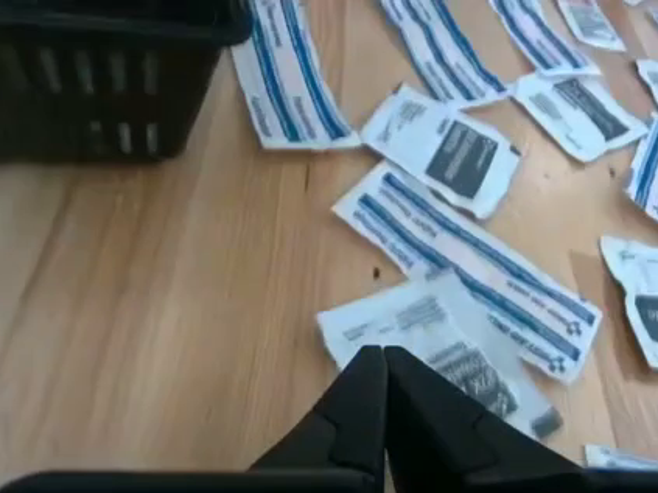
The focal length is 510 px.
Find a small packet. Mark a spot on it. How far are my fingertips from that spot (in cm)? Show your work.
Where the fingertips would meet: at (386, 372), depth ~ 11.0 cm
Small packet: at (445, 146), depth ~ 19.1 cm
Ahead = object depth - fingertip depth = 19.1 - 11.0 = 8.1 cm
Right of the fingertips ~ 3.0 cm
Down from the fingertips ~ -7.1 cm
Distance = sqrt(ahead**2 + right**2 + down**2) = sqrt(8.1**2 + 3.0**2 + (-7.1)**2) = 11.2 cm
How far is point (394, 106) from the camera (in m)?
0.195
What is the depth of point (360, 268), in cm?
15.2
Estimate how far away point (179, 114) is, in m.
0.130
